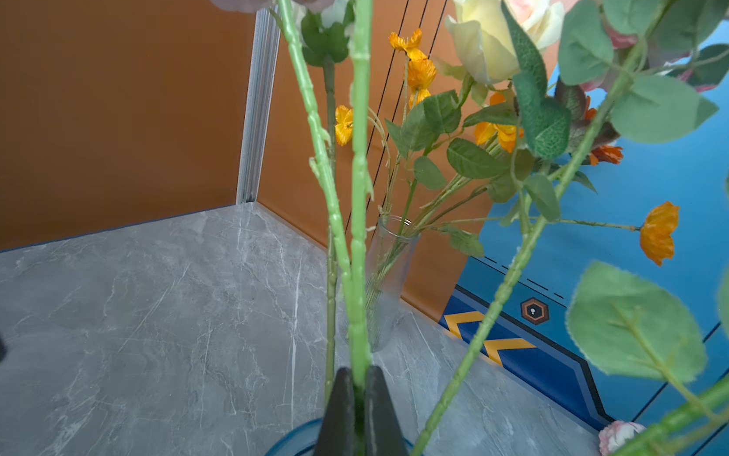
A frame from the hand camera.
The spot at pixel (198, 204) further away than the spot at pixel (485, 429)? Answer: yep
Could you figure out which of the spot at pixel (708, 216) and the spot at pixel (530, 54) is farther away? Answer: the spot at pixel (708, 216)
Give me the range from the camera to the spot at pixel (114, 139). Answer: 21.8 inches
